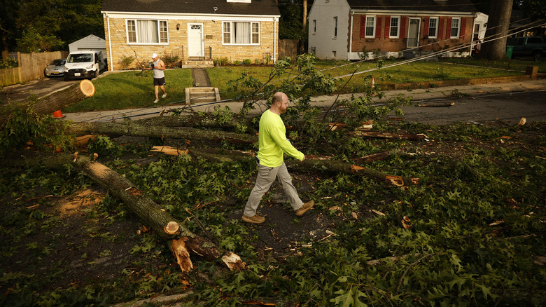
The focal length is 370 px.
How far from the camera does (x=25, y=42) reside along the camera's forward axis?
30766 millimetres

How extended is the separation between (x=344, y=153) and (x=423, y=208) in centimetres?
237

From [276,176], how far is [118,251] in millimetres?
2540

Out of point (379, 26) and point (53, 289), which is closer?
point (53, 289)

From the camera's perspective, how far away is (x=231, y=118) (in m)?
8.49

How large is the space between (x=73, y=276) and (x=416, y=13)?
106 ft

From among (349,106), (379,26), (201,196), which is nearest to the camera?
(201,196)

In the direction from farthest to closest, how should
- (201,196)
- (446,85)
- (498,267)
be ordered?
(446,85) > (201,196) > (498,267)

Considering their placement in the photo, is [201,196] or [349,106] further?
[349,106]

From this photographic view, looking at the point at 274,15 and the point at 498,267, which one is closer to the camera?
the point at 498,267

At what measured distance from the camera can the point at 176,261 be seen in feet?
15.0

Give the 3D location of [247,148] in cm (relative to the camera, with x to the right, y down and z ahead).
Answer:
(-55, -10, 806)

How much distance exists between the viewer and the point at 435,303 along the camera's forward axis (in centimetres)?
337

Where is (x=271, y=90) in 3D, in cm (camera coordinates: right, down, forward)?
(-4, -152, 909)

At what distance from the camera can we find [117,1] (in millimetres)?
25703

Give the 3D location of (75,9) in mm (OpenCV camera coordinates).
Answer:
(-21847, -15892, 41312)

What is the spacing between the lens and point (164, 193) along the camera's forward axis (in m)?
6.32

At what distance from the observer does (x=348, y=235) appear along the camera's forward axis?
5.02 metres

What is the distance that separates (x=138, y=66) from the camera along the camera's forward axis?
25.6 meters

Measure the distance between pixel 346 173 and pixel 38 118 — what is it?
234 inches

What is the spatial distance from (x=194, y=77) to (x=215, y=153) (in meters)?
14.1

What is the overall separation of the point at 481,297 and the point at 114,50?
26.7 meters

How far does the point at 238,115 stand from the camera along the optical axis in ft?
29.9
